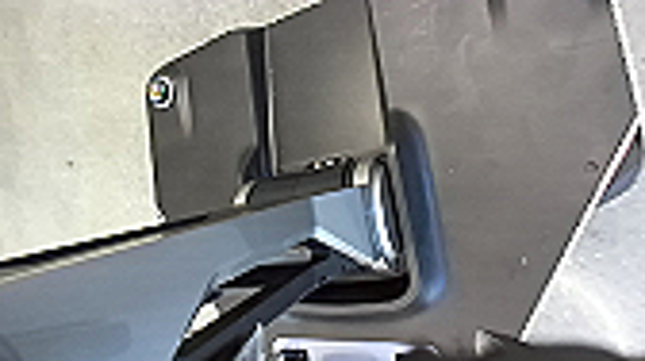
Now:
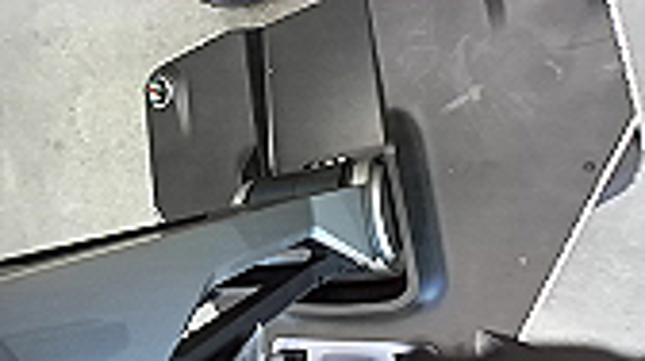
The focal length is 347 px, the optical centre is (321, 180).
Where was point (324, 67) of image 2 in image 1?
[325, 67]
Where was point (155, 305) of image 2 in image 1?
[155, 306]
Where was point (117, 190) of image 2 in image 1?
[118, 189]
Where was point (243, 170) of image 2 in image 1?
[244, 171]
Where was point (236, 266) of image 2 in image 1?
[239, 266]
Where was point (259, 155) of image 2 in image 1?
[259, 155]
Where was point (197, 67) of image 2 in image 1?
[198, 67]
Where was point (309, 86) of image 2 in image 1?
[310, 86]
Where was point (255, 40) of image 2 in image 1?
[256, 40]
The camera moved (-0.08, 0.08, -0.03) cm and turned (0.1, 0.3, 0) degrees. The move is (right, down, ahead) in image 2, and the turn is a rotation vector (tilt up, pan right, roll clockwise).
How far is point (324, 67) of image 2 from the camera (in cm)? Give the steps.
In image 1: (325, 67)
Lens distortion: small
Corrected for the turn = (325, 67) rotated by (-0.1, -0.3, 0) degrees = (323, 68)
Shift in x = 323 - 324 = -1 px, too small to triangulate
Depth ≈ 49.6 cm
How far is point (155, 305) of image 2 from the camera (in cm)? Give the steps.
In image 1: (155, 306)
Lens distortion: small
Corrected for the turn = (155, 306) rotated by (-0.1, -0.3, 0) degrees = (153, 307)
Shift in x = 153 - 155 = -2 px, too small to triangulate
Depth ≈ 14.5 cm
